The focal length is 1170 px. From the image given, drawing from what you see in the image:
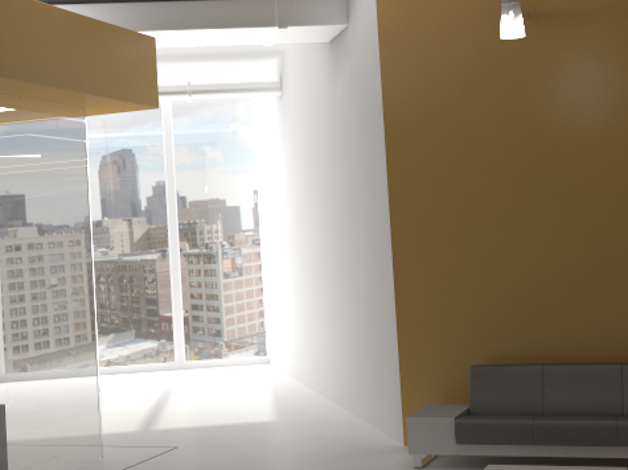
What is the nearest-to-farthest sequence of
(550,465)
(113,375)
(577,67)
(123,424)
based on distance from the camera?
1. (550,465)
2. (577,67)
3. (123,424)
4. (113,375)

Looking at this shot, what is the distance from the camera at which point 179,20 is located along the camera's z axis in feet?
38.3

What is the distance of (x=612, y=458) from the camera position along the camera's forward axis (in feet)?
32.2

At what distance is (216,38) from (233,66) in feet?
15.0

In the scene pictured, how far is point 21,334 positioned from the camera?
975 centimetres

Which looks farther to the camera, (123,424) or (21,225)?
(123,424)

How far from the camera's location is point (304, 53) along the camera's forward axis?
14.4 meters

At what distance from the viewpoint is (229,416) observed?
13.2 m

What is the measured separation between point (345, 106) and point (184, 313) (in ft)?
23.3

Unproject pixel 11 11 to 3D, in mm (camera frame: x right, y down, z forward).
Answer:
(-2360, -1748, 8953)

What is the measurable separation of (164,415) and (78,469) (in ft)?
10.4

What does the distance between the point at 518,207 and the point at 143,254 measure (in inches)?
360

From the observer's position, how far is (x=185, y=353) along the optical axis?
18.5 metres

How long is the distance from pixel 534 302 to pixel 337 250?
3.22 meters

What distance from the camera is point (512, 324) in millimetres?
10517

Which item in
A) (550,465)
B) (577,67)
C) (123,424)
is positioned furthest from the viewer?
(123,424)

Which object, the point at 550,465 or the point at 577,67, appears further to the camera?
the point at 577,67

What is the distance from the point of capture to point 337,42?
12.5m

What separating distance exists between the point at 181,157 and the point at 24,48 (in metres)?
9.46

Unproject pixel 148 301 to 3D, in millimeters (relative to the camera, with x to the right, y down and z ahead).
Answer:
(-2610, 1052, 18427)

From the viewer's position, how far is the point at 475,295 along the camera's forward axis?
1062cm

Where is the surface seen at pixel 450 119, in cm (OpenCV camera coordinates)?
(122, -105, 1066)

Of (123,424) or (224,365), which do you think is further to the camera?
(224,365)
